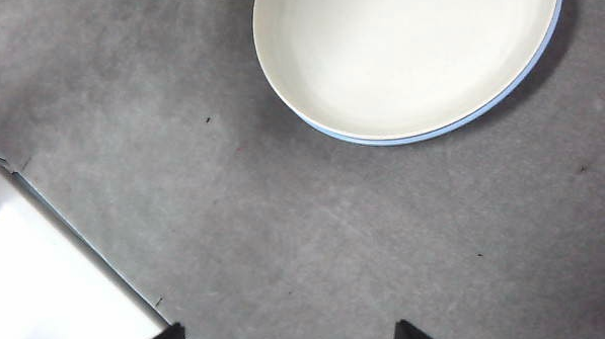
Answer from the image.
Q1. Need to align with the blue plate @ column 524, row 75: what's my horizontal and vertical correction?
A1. right by 5.5 inches, then up by 2.3 inches

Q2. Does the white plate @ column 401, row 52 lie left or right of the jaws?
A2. right

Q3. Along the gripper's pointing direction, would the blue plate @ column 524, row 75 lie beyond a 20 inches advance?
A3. no

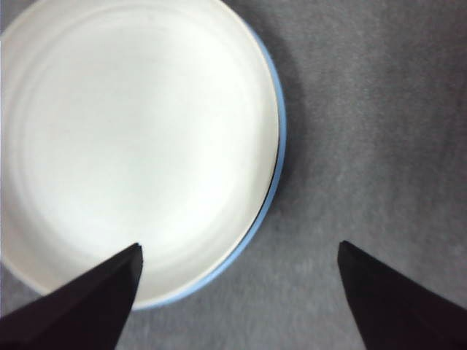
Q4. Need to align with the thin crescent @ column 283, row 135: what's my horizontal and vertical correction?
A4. right by 0.9 inches, then up by 1.0 inches

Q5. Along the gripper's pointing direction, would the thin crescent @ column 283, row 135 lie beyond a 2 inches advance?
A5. yes

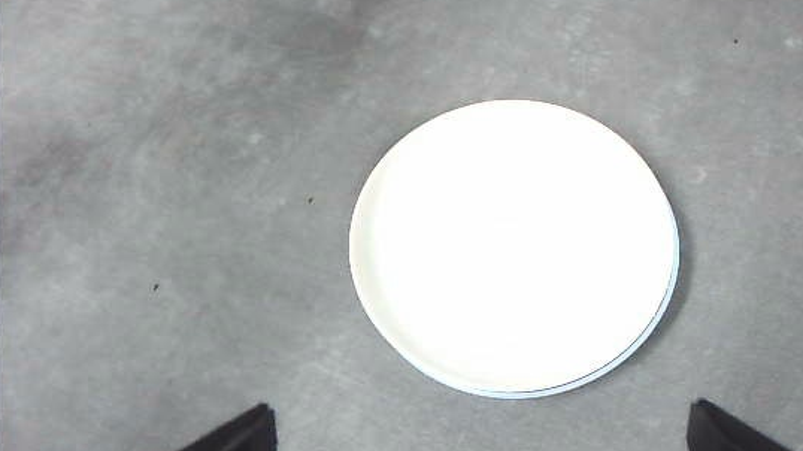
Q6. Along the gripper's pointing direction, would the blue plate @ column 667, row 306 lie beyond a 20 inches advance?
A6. no

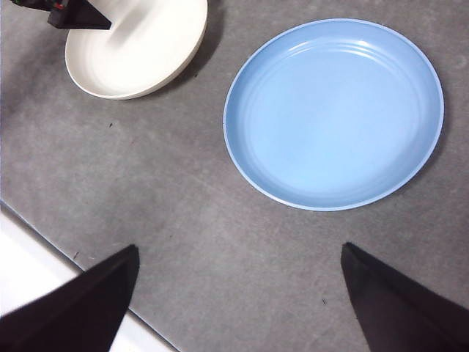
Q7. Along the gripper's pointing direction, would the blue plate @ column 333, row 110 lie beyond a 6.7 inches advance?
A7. yes

